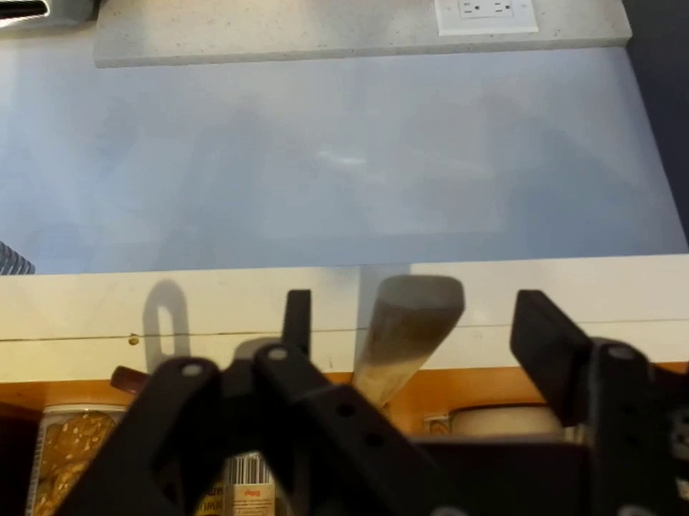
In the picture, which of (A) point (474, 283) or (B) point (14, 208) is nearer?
(A) point (474, 283)

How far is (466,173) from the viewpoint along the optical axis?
62.9 centimetres

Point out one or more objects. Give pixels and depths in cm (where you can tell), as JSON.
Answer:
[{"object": "jar", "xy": [80, 459]}, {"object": "spoon", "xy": [410, 334], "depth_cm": 15.5}, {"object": "top cupboard", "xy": [52, 312], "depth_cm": 23.7}]

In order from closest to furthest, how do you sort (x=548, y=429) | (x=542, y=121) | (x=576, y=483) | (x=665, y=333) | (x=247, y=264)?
(x=576, y=483)
(x=665, y=333)
(x=548, y=429)
(x=247, y=264)
(x=542, y=121)

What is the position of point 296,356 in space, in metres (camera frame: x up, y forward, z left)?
(-0.023, 0.121, 0.011)

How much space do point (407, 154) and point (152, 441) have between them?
22.70 inches

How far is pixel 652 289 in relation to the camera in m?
0.248

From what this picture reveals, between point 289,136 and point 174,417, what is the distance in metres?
0.569

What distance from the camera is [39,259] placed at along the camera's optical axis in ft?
1.867

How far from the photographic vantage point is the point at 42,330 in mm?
233

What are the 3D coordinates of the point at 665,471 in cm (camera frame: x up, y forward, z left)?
(-3.2, 8.1, -4.8)

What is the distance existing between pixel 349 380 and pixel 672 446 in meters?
0.160

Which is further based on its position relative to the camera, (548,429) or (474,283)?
(548,429)

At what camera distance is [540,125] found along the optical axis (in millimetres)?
656

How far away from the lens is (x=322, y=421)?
0.091 meters

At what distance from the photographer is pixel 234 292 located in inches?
9.53

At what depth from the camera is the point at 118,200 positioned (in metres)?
0.598

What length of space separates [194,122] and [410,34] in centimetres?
29.9
